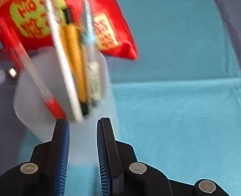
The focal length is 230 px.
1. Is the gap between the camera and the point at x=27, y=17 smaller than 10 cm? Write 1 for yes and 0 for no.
0
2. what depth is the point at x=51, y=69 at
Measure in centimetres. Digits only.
17.0
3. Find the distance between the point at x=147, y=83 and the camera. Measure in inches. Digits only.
10.2
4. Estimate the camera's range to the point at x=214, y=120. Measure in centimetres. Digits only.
22.3
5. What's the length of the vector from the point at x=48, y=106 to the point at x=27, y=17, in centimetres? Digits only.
11.8
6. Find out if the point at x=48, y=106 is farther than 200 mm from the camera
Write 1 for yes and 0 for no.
0
